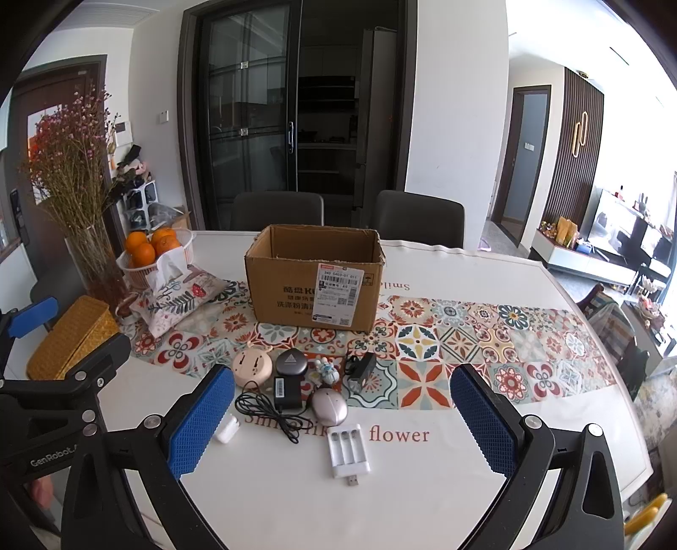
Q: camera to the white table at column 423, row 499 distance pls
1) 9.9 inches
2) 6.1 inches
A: 1
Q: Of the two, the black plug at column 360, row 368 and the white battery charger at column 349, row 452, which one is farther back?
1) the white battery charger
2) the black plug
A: 2
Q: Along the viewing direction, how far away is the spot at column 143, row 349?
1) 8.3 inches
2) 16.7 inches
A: 2
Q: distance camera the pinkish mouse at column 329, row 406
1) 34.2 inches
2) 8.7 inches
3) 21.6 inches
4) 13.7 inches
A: 4
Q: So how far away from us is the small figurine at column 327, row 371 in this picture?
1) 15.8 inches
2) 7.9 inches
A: 1
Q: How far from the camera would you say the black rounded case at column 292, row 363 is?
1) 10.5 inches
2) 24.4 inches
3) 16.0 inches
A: 3
